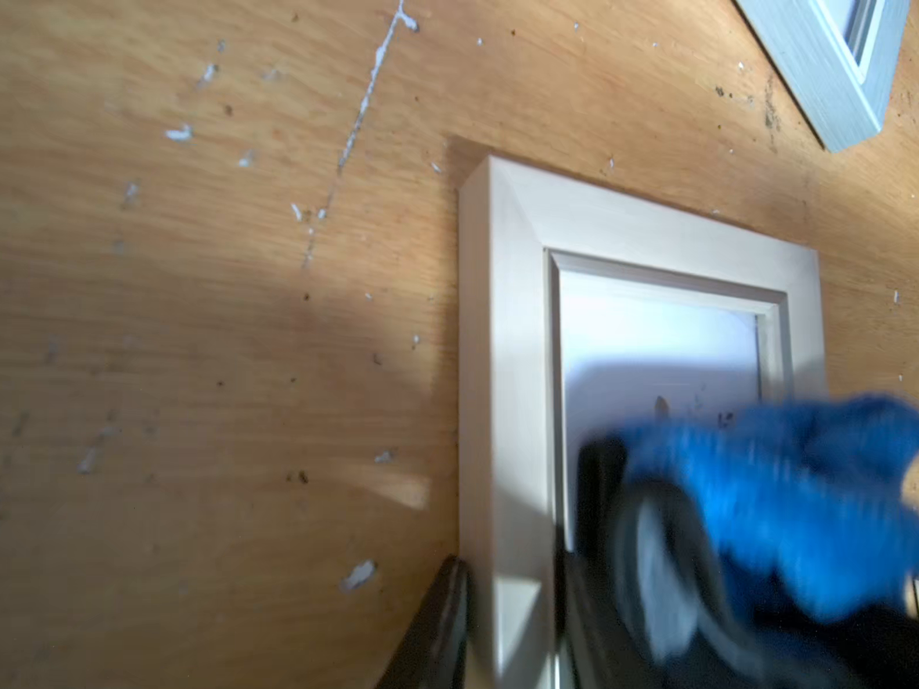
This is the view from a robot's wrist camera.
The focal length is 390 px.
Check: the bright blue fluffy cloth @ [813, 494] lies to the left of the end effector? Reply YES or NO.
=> NO
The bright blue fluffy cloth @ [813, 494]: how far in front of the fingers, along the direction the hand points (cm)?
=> 0.5
